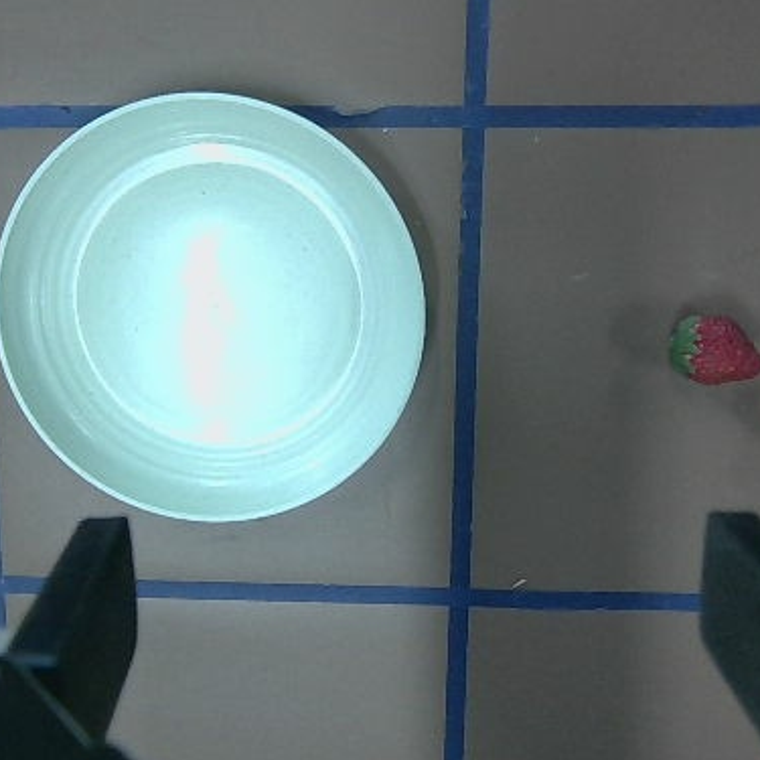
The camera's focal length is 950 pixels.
Input: Suppose a sheet of paper hides the photo's left half. Would most of the plate near column 207, row 286 be hidden?
Output: Yes
Input: To push the plate near column 207, row 286 off the farther of the photo's left and right edges, which side of it do I poke, left or right?
Output: Left
Input: If the strawberry near column 712, row 349 and the plate near column 207, row 286 were each laid flat in a case, which would need the longer case, the strawberry near column 712, row 349 or the plate near column 207, row 286?
Output: The plate
